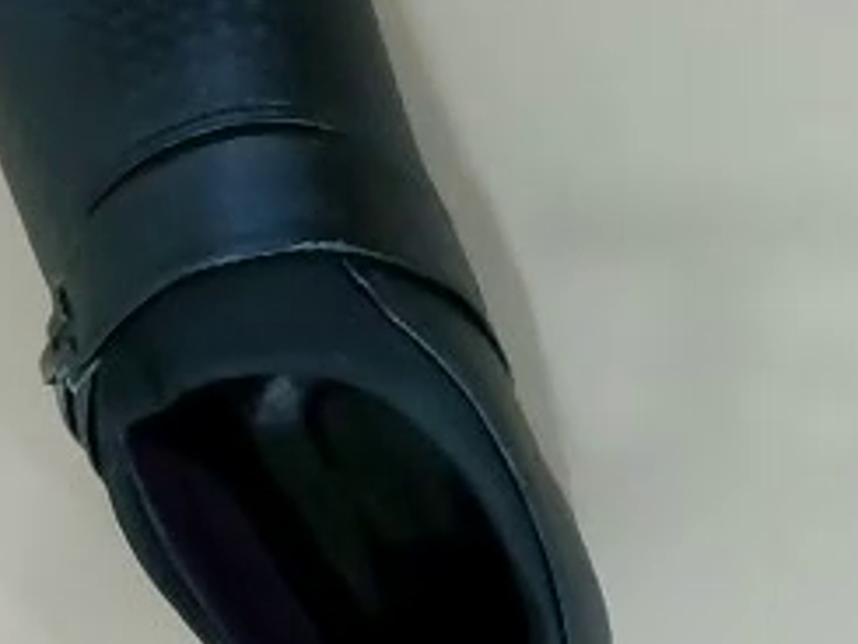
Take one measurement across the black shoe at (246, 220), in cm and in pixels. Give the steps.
Real span ≈ 6.8 cm
Edges: (54, 293), (418, 156)
Span in the image = √((418 − 54)² + (293 − 156)²) = 389 px
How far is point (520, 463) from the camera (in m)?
0.217
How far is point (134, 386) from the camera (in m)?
0.188
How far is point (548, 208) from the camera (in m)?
0.286
